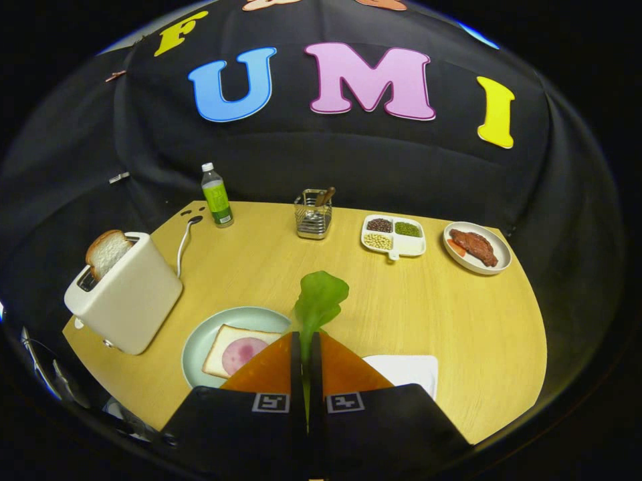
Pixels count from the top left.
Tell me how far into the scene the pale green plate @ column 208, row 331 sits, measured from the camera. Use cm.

29.5 centimeters

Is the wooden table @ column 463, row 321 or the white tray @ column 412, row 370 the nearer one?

the white tray

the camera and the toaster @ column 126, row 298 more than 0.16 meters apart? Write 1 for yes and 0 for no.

1

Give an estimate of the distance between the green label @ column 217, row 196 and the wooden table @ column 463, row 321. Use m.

0.673 meters

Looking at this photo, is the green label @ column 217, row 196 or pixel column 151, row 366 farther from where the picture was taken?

the green label @ column 217, row 196

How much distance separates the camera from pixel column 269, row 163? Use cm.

67.3 centimeters

